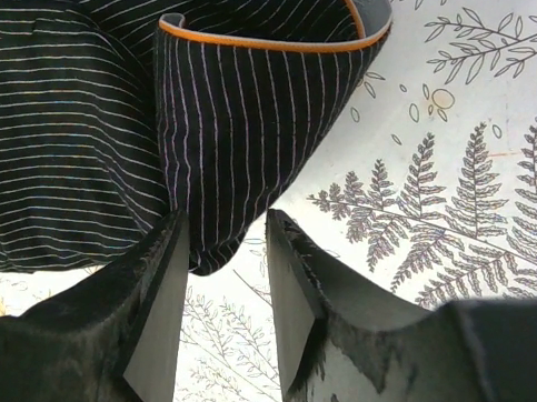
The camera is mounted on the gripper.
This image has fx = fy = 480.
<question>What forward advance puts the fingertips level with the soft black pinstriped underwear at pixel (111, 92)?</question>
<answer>67 millimetres</answer>
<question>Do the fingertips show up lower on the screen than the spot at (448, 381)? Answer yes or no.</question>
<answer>No</answer>
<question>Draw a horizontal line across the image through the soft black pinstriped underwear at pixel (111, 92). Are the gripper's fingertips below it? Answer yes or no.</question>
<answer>Yes</answer>
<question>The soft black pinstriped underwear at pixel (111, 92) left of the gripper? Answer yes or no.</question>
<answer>Yes</answer>
